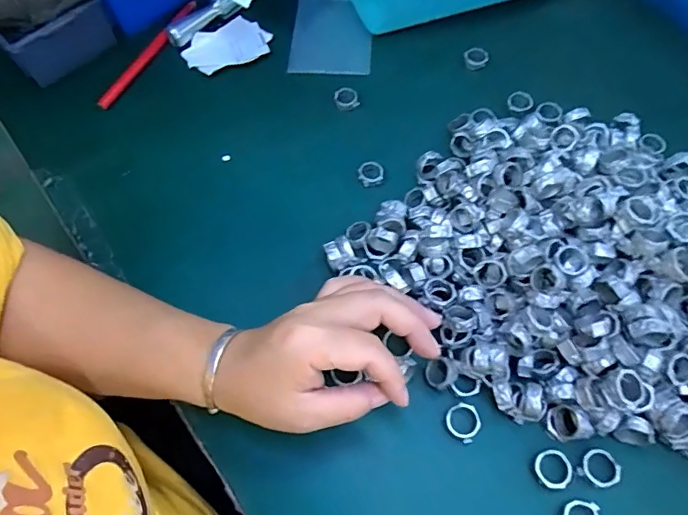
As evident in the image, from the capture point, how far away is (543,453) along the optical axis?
0.315m

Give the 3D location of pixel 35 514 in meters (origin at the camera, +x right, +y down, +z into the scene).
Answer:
(-0.129, 0.107, 0.207)

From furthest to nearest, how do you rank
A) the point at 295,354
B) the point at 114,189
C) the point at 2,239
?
the point at 114,189, the point at 2,239, the point at 295,354

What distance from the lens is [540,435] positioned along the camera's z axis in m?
0.323

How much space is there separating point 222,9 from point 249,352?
39.9 cm

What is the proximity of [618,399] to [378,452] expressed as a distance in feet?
0.496

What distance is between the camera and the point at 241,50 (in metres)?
0.507

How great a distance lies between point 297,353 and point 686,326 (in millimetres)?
260

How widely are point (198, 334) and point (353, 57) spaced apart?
32.6 cm

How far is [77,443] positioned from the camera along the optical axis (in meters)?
0.239

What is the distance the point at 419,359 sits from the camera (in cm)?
34.5

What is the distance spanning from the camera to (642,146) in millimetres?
412

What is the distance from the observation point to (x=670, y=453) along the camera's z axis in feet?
1.042

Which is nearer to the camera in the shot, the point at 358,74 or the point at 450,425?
the point at 450,425

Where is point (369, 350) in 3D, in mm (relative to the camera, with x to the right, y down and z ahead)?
(14, 51, 271)

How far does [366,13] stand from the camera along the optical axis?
47.2 cm

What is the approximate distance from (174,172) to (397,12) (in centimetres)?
26.7

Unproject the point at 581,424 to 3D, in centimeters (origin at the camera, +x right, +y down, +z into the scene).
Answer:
(14.7, 10.3, 30.7)

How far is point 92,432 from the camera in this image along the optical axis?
0.827 ft

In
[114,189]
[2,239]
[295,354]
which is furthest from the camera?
[114,189]

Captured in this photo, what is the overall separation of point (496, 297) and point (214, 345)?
0.633ft

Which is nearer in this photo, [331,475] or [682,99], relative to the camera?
[331,475]

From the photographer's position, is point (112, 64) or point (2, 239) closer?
point (2, 239)
